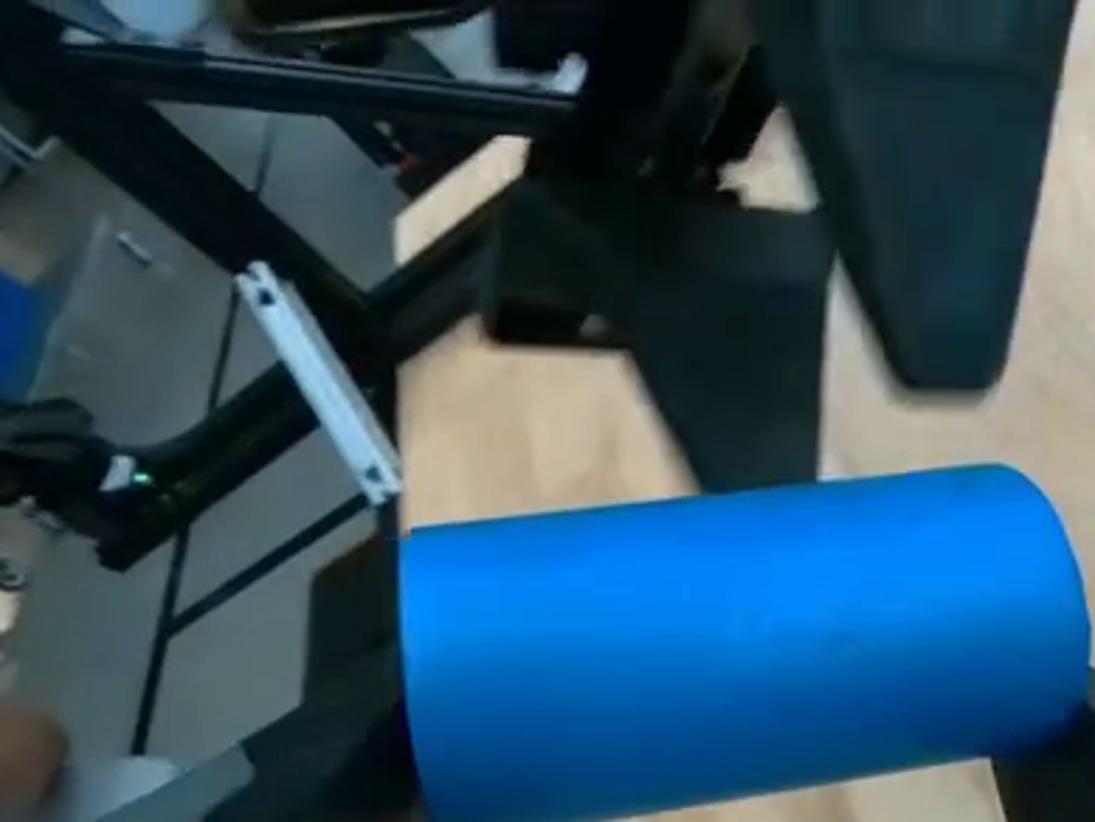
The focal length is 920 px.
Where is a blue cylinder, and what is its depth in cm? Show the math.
Pixel: (682, 651)
Endpoints: (407, 690), (1081, 594)
Apparent size = sqrt((1081 - 407)^2 + (690 - 594)^2) = 681 px
Real size ≈ 6.3 cm
Distance = focal length * real size / apparent size = 920 * 6.3 / 681 = 8.5 cm
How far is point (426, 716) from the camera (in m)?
0.079
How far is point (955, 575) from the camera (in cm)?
8.6
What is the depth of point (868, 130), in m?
0.094
